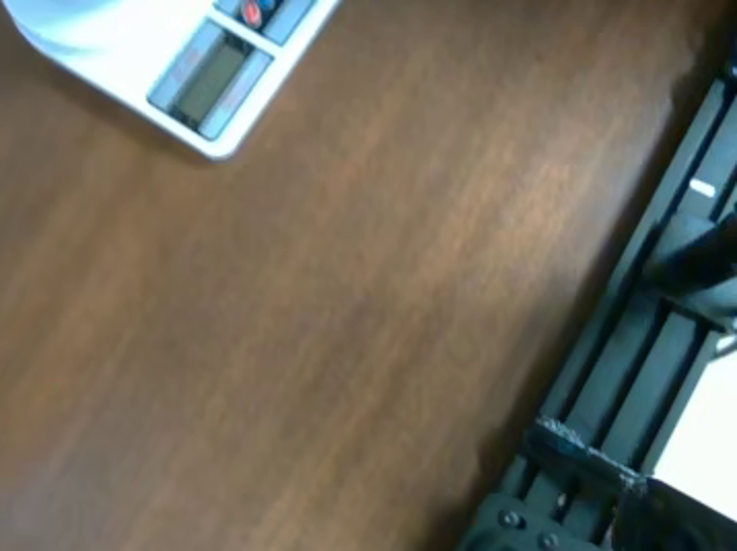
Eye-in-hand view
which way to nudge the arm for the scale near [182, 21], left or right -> left
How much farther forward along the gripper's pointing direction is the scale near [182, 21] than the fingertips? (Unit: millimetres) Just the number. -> 377
